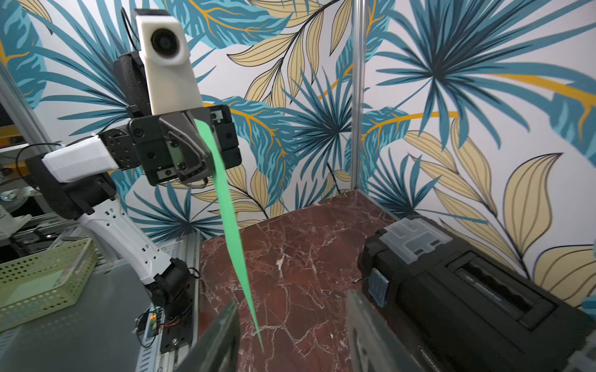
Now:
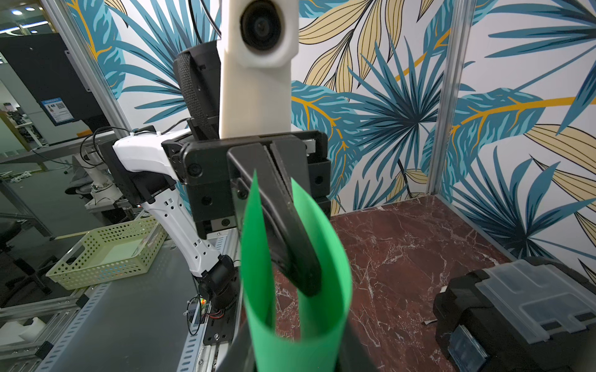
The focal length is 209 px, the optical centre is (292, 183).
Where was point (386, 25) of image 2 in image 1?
[307, 56]
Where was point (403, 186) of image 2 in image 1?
[333, 185]
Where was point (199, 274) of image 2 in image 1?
[152, 279]
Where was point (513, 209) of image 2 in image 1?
[404, 191]
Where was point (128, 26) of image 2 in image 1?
[52, 33]
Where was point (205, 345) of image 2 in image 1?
[162, 353]
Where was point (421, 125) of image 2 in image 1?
[341, 134]
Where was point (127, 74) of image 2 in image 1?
[48, 83]
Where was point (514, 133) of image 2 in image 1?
[397, 137]
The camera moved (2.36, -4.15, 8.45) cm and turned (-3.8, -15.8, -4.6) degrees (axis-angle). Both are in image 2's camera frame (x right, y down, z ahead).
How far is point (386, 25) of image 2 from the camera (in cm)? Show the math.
Match in image 1: (307, 56)
Lens distortion: small, but non-square pixels can throw off triangulation
Depth ≈ 56.6 cm
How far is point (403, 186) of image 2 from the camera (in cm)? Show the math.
Match in image 1: (333, 185)
Lens distortion: small
Corrected for the turn = (333, 185) rotated by (3.8, 15.8, 4.6) degrees = (398, 177)
Parallax in y = 177 - 186 = -9 px, too small to triangulate
Depth ≈ 83.2 cm
